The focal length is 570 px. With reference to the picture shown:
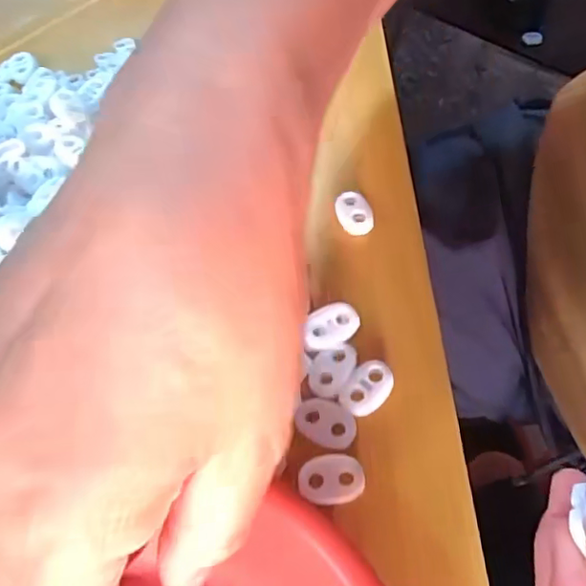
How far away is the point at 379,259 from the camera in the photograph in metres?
0.243

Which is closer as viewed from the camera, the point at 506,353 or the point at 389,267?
the point at 389,267

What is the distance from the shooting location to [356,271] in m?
0.242

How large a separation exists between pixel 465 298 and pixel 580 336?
0.069 metres

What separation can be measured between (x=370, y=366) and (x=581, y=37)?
2.415 feet

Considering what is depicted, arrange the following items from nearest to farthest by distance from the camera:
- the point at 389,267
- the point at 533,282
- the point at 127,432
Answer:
the point at 127,432, the point at 389,267, the point at 533,282

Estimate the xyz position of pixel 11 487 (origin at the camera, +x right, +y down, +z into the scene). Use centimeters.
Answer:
(-4.8, 3.3, 10.6)

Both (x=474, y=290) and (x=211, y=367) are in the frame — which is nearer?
(x=211, y=367)

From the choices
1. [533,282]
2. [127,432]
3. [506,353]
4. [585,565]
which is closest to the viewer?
[127,432]

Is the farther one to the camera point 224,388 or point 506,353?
point 506,353

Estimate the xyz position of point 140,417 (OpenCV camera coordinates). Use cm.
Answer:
(-2.7, 2.2, 10.6)

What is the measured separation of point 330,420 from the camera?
0.206 metres

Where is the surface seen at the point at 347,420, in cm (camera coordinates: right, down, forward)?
(2.0, 4.5, 20.6)

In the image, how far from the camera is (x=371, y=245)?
245 mm

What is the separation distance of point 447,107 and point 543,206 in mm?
751

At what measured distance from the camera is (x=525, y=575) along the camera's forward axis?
595mm

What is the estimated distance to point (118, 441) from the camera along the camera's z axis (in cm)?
10.5

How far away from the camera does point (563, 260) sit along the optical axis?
257 mm

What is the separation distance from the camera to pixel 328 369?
21.3cm

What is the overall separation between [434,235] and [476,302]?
0.045m

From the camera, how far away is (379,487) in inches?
7.86

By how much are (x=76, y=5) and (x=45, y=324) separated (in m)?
0.309

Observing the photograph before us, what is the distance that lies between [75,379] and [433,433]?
0.472 feet
